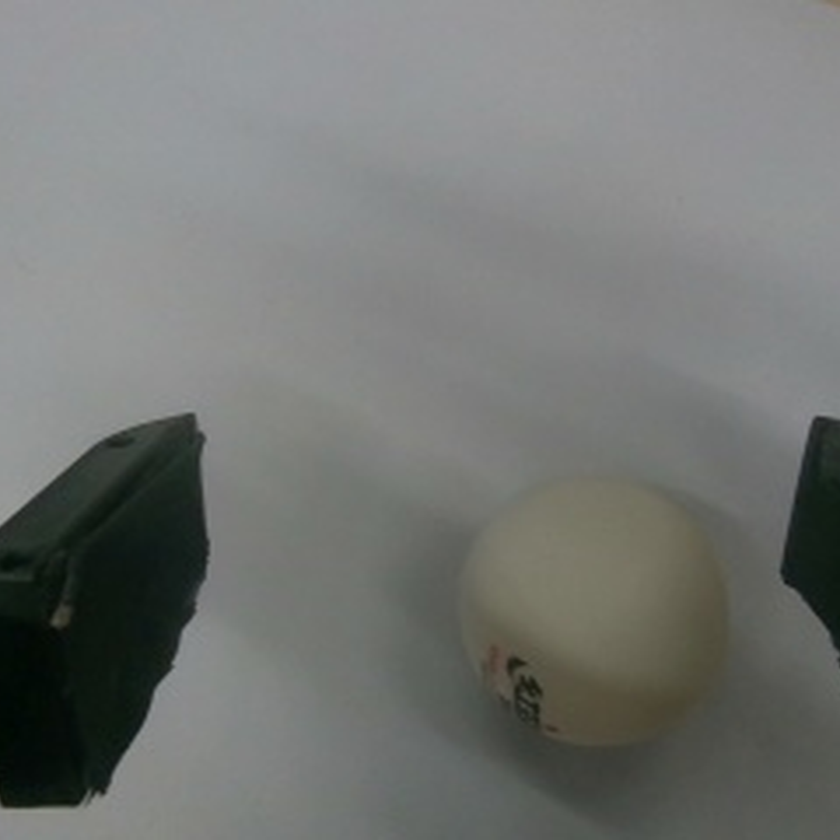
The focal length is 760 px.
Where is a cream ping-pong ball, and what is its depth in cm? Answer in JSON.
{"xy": [593, 586], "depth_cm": 10.2}
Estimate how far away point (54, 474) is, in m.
0.154
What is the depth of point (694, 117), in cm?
17.2
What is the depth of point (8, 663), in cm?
6.3
